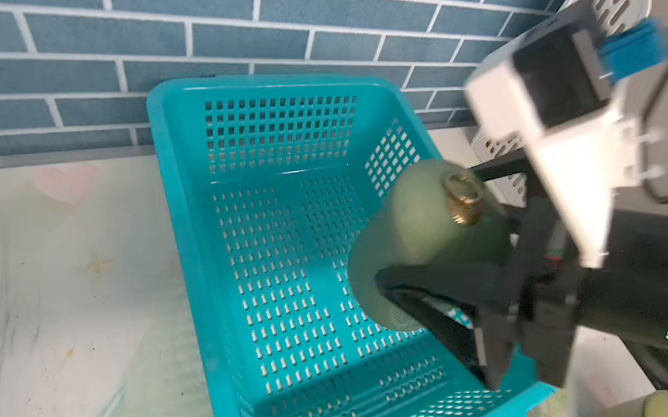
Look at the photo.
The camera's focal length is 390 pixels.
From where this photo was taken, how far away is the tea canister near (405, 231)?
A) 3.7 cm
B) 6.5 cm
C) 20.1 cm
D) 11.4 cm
C
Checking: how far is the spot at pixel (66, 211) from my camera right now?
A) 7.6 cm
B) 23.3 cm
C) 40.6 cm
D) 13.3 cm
C
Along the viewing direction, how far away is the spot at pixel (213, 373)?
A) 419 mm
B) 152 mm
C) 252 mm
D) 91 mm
C
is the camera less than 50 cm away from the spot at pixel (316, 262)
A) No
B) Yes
B
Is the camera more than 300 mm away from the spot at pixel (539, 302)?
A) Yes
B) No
B
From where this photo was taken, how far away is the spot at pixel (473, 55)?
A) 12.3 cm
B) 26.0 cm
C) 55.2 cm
C
